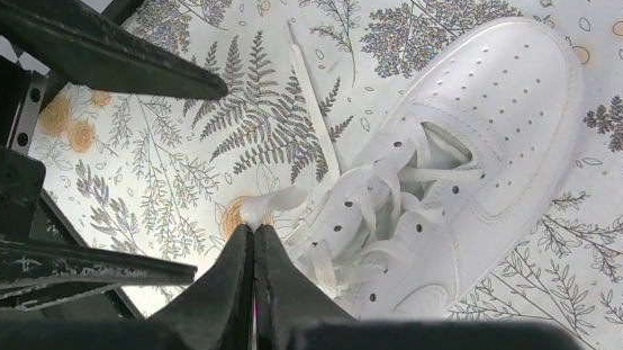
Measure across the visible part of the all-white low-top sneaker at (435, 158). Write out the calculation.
True size ≈ 9.5 cm
Opposite edges: (386, 119), (526, 232)
Apparent size = √((526 - 386)² + (232 - 119)²) = 180 px
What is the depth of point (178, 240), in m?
0.372
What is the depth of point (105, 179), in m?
0.406
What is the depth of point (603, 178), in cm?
26.3
